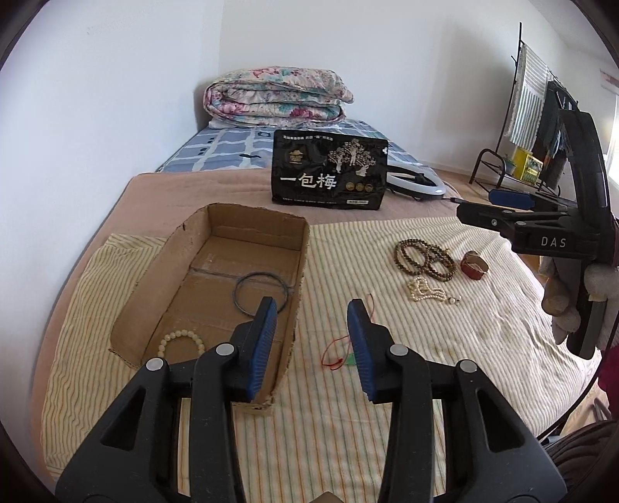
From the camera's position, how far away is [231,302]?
28.1 cm

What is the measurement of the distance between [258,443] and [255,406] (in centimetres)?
7.0

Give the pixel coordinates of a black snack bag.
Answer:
(328, 174)

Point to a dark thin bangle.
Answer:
[262, 293]

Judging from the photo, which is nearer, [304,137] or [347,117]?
[304,137]

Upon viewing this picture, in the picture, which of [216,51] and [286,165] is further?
[216,51]

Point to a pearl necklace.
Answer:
[428,290]

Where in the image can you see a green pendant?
(351, 358)

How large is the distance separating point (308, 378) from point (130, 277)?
28.4 centimetres

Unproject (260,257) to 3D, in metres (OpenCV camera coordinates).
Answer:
(-0.074, 0.020, 0.346)

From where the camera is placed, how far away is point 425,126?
1616 millimetres

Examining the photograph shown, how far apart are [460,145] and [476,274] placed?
1991 mm

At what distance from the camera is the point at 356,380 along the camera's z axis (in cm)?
22.2

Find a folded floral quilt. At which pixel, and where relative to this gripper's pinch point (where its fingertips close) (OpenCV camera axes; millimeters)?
(276, 97), offset (-166, -744, 863)

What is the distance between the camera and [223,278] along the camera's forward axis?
12.06 inches

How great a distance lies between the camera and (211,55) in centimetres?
96.0

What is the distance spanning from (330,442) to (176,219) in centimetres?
43.7

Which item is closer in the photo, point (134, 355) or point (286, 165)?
point (134, 355)

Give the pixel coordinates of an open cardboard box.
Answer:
(300, 248)

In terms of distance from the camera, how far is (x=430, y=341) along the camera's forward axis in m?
0.263

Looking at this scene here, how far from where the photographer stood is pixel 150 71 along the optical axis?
17.57 inches

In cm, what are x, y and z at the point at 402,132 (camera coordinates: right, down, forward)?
(73.0, -88.8, 164.5)

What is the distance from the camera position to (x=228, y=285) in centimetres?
30.0
